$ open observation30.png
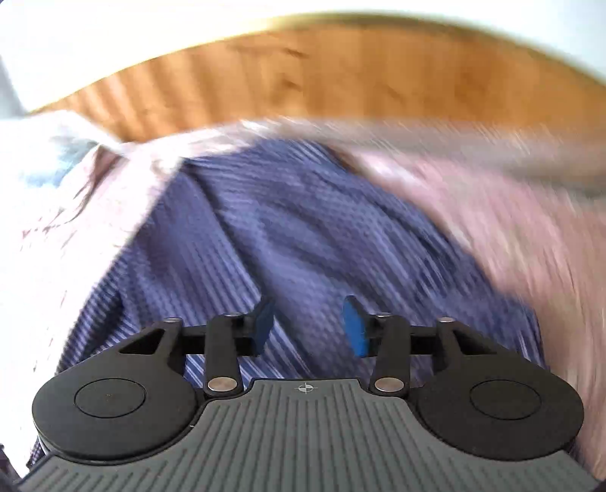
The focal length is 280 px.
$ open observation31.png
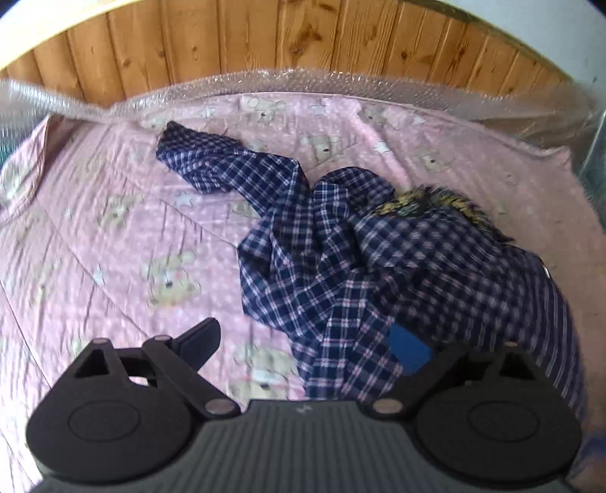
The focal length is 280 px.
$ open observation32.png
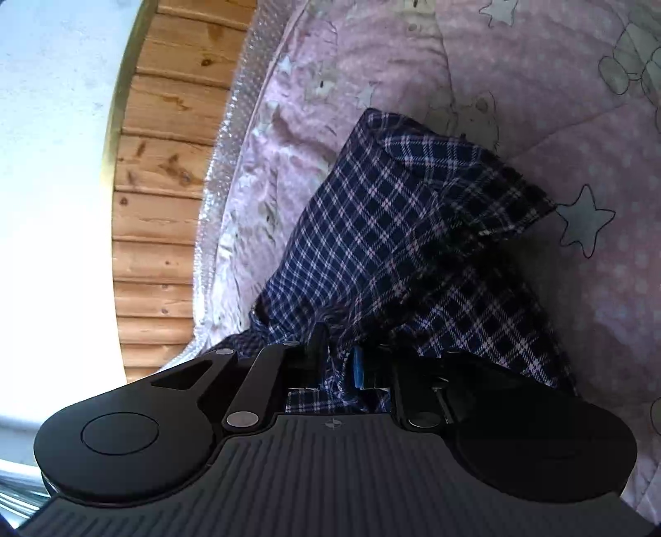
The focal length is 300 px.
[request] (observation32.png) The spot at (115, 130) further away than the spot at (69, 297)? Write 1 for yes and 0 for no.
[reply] 0
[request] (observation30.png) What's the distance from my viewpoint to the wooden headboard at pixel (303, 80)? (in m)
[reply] 0.463 m
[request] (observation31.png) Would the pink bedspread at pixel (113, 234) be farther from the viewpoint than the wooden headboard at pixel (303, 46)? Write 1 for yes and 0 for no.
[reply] 0
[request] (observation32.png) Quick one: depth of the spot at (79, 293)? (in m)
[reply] 0.441 m
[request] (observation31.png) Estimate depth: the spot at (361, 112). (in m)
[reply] 0.380 m
